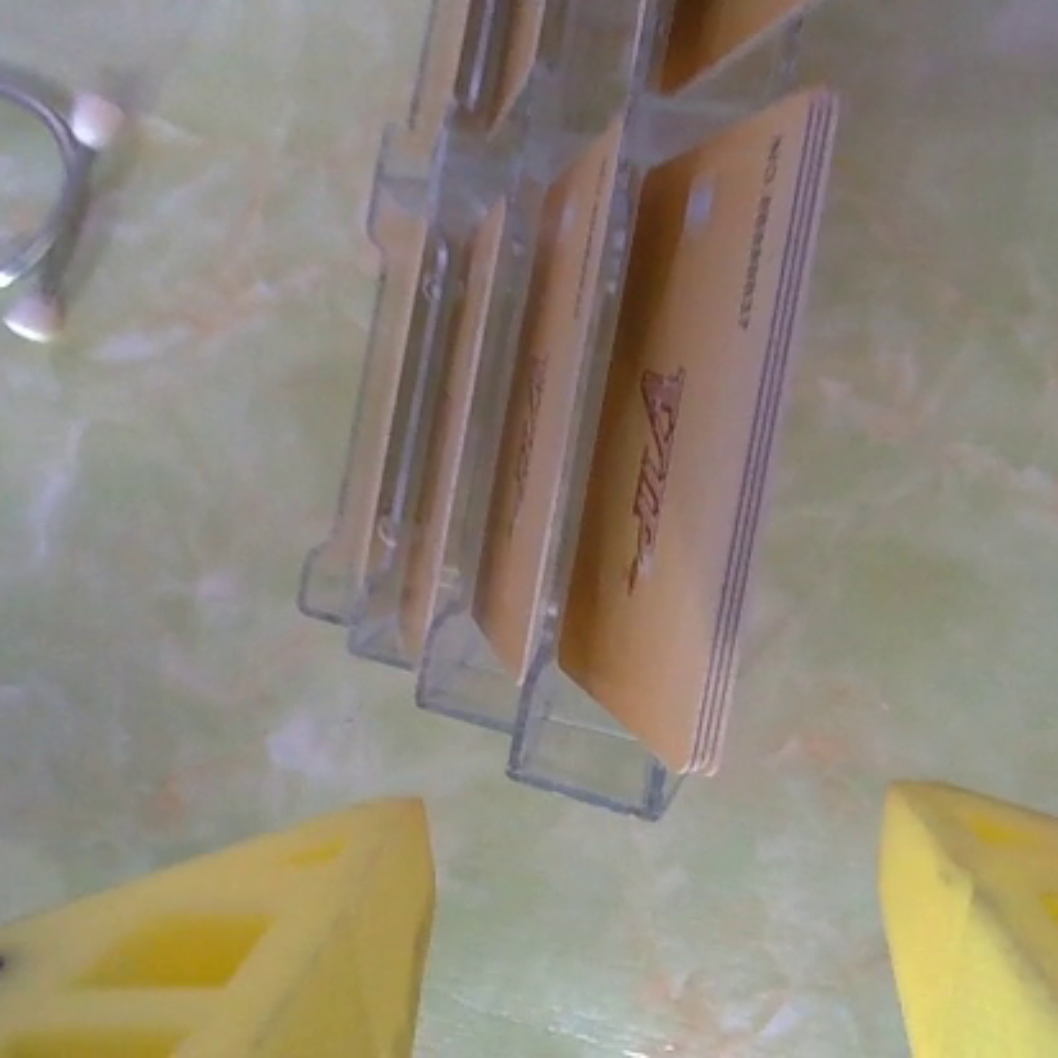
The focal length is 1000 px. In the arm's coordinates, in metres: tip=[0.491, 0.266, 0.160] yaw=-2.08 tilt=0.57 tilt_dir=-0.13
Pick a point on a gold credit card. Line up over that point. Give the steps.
Gold credit card: pixel (733, 211)
Where the gripper would land: (707, 766)
Error right in the image ≈ 0.004 m
Error up in the image ≈ 0.071 m
Image right, in the arm's axes = (cos(yaw), sin(yaw)) = (cos(-2.08), sin(-2.08)) = (-0.487, -0.873)
Image up, in the arm's axes = (-sin(yaw), cos(yaw)) = (0.873, -0.487)
Move = error right × image right + error up × image up = 0.004 × (-0.487, -0.873) + 0.071 × (0.873, -0.487) = (0.060, -0.038) m
New position = tip + move = (0.491, 0.266) + (0.060, -0.038) = (0.551, 0.228) m
Distance to move = √(0.060² + (-0.038)²) = 0.071 m
Lined up before moving (within 0.02 m)? 0.071 ≥ 0.02, so no
